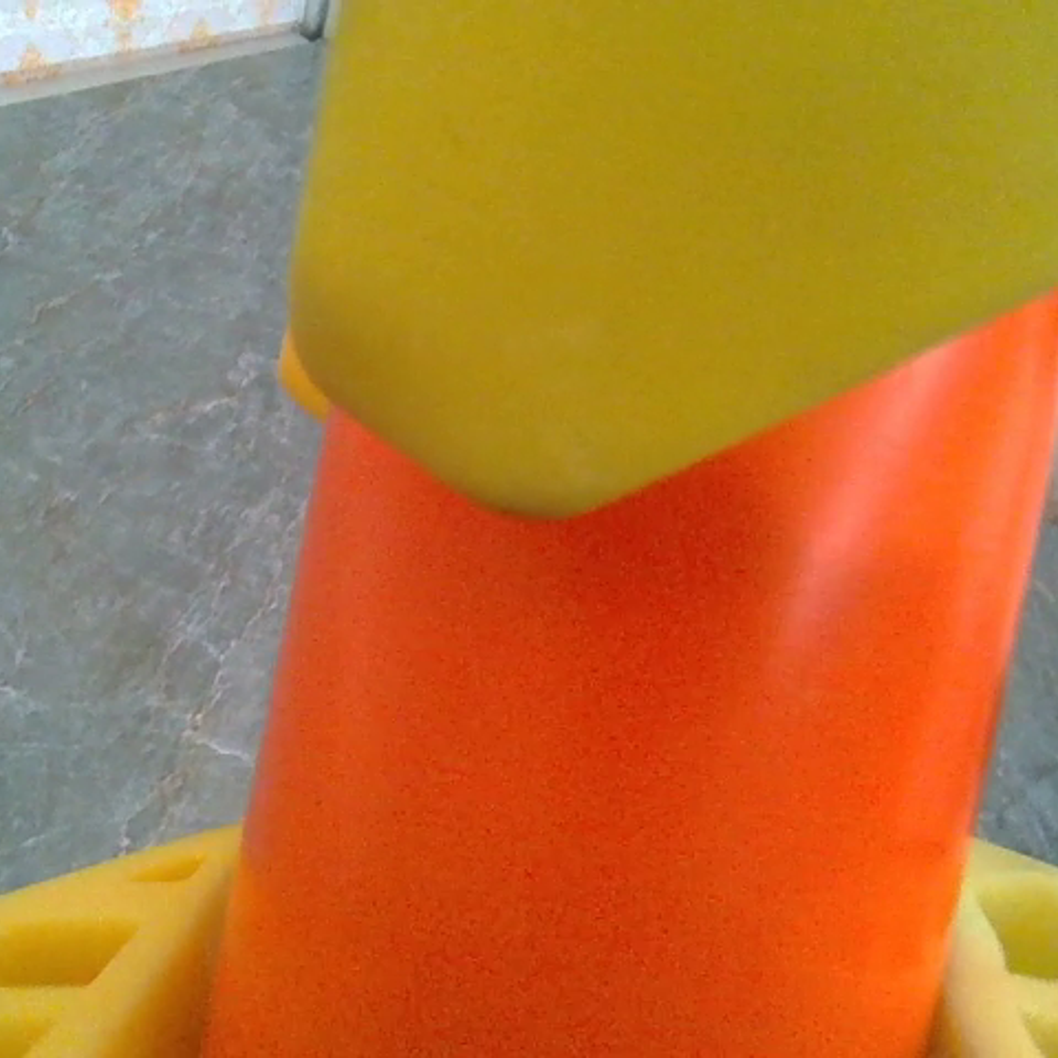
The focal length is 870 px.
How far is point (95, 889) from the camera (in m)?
0.070
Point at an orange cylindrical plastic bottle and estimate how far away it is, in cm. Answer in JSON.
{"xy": [618, 776], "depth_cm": 4.8}
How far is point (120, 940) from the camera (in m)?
0.066
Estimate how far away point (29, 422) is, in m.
0.340
